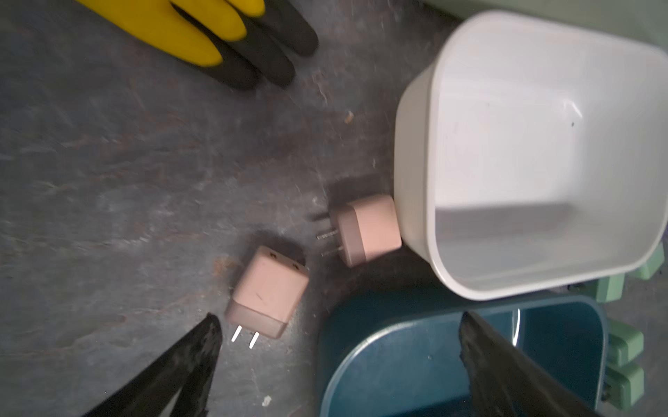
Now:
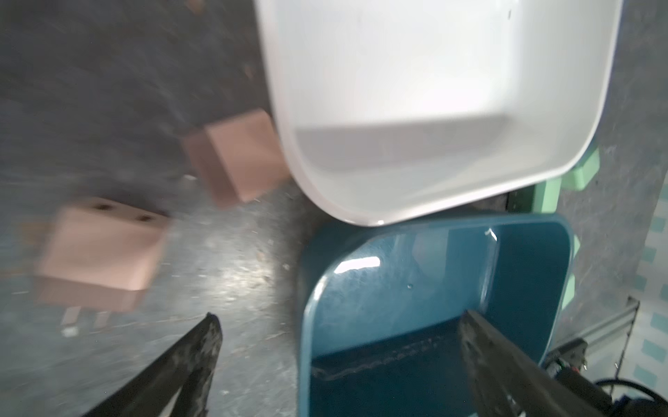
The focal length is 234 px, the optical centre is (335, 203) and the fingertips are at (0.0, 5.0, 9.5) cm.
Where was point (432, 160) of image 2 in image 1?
[503, 239]
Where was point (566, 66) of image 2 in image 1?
[630, 173]
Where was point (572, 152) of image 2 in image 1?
[640, 253]
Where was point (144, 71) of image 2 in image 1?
[309, 161]
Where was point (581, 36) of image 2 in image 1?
[645, 151]
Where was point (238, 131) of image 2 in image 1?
[372, 210]
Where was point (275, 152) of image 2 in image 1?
[395, 227]
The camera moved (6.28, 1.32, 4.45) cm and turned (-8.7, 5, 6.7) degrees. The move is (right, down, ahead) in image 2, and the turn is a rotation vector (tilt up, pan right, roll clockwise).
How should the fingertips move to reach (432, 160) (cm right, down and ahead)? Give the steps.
In image 1: (503, 239)
Lens distortion: small
With the camera's turn undone = (503, 239) rotated by (8.7, -5, -6.7) degrees = (474, 185)
Shift in x = 474 - 432 = 42 px
Pixels from centre = 474 - 335 = 139 px
Depth = (focal length * move right - pixels from centre * move ahead) / shift = (234 * 6.28 - 139 * 4.45) / 42 = (1469.52 - 618.55) / 42 = 850.97 / 42 = 20.3 cm
Right of the camera ~ 8.4 cm
Down from the camera ~ -3.5 cm
Offset = (right, down, depth) - fingertips = (8.4, -3.5, 20.3) - (0.0, 5.0, 9.5) = (8.4, -8.5, 10.8) cm
Between the fingers? no
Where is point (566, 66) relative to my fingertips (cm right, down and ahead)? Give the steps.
In image 1: (630, 173)
Lens distortion: small, but non-square pixels can throw off triangulation
Depth ~ 19.0 cm
Right of the camera ~ 18.8 cm
Down from the camera ~ -10.5 cm
Offset = (right, down, depth) - fingertips = (18.8, -10.5, 19.0) - (0.0, 5.0, 9.5) = (18.8, -15.5, 9.5) cm
Between the fingers? no
